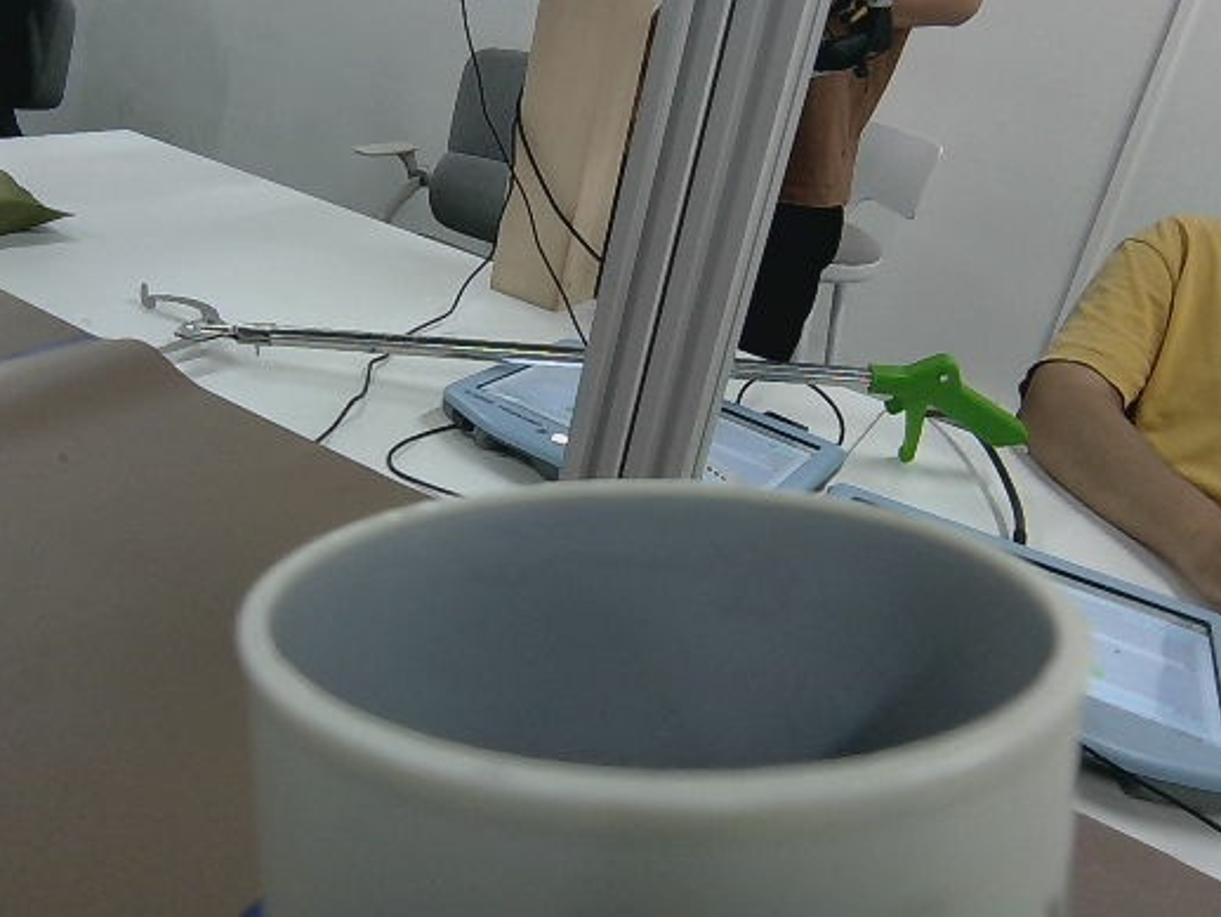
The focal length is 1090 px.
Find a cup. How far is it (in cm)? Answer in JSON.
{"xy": [616, 698], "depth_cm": 15.5}
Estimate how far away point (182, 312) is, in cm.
105.3
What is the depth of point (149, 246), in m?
1.21
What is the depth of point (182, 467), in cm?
59.5
